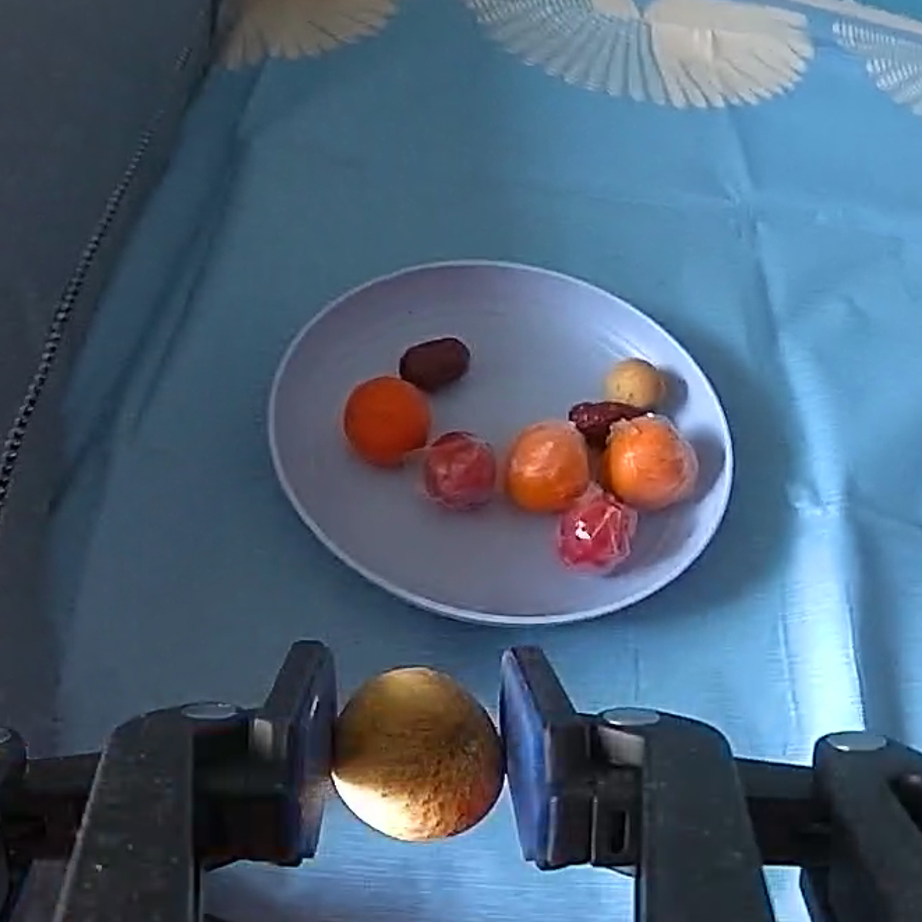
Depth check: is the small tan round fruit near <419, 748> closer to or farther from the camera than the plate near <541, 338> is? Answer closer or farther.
closer

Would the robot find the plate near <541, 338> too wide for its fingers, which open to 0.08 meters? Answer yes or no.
yes

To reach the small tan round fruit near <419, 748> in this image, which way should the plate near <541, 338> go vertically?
down

